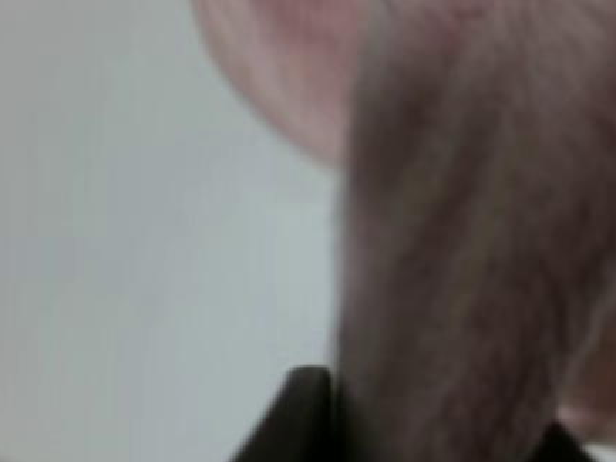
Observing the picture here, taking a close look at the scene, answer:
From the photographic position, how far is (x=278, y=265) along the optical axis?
20.5 cm

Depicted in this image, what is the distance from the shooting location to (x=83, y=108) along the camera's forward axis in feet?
0.683

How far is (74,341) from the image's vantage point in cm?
24.2

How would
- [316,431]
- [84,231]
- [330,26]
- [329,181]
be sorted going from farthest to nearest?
[84,231]
[329,181]
[330,26]
[316,431]

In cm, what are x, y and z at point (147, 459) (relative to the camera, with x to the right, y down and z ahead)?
(-4.5, 6.5, 25.1)

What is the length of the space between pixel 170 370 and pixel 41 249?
0.046m

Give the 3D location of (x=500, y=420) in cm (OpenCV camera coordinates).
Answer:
(2.1, 2.0, 9.3)

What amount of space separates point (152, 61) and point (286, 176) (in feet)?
0.129

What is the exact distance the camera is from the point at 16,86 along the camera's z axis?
0.213 meters

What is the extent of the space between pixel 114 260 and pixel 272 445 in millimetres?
134

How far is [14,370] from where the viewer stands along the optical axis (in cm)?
25.6

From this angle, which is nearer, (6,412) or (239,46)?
(239,46)

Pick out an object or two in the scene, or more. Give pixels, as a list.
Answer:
- towel (512, 158)

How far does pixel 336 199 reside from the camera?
0.628 ft

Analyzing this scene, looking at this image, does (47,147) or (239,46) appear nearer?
(239,46)

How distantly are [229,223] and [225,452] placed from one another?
0.230 ft

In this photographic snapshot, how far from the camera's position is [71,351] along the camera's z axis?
244mm

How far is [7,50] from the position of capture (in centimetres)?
21.0
